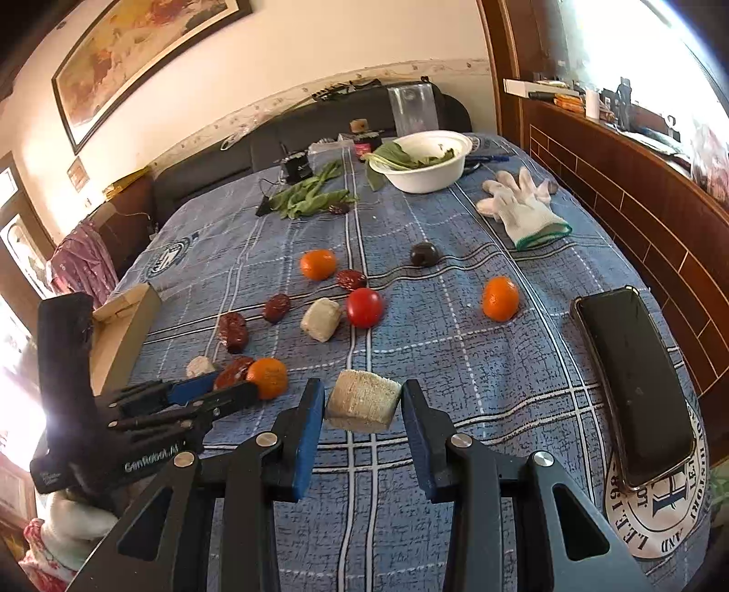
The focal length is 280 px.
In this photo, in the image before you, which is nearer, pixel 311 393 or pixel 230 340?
pixel 311 393

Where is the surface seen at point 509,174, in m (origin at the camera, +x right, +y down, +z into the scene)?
(0.204, -0.190, 0.308)

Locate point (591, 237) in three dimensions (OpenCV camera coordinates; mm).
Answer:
(258, -86, 223)

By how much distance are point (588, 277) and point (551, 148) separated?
71.8cm

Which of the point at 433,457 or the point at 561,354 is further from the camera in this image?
the point at 561,354

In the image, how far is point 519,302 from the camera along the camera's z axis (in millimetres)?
195

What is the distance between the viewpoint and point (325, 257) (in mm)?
272

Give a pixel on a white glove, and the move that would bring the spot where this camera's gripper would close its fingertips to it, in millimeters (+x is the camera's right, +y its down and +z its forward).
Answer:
(522, 207), offset (174, -152, 121)

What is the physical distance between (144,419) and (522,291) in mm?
279

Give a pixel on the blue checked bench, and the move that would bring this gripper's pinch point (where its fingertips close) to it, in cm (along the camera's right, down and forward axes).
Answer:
(456, 364), offset (6.7, -0.1, 5.7)

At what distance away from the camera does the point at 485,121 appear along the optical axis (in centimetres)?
112.6

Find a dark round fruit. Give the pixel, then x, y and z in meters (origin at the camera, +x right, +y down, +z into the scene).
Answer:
[424,254], at (0.060, -0.056, 0.251)

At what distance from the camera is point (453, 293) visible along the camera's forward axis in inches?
8.88

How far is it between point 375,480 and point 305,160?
1.787 feet

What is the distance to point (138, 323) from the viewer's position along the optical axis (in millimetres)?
289

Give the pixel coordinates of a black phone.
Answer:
(636, 387)

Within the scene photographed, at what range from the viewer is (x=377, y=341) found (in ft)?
0.698

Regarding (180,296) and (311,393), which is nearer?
(311,393)

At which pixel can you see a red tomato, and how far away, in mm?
(365,308), 215 mm

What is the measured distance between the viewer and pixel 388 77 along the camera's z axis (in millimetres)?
1041

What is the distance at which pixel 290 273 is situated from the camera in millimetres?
304

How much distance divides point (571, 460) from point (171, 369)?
0.359m

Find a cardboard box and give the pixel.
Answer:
(123, 328)
